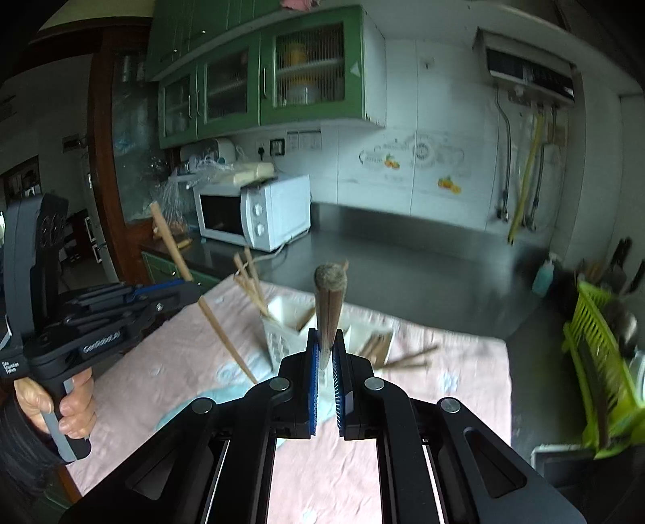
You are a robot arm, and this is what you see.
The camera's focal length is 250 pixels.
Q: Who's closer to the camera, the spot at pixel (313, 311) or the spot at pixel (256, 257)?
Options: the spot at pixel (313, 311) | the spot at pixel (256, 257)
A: the spot at pixel (313, 311)
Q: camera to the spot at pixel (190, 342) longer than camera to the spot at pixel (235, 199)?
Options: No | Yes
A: No
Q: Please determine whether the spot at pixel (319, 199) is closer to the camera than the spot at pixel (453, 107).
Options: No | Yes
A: No
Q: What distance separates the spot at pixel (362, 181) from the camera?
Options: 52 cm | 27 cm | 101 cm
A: 101 cm
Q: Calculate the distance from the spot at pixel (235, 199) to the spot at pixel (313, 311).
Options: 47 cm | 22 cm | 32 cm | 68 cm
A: 68 cm
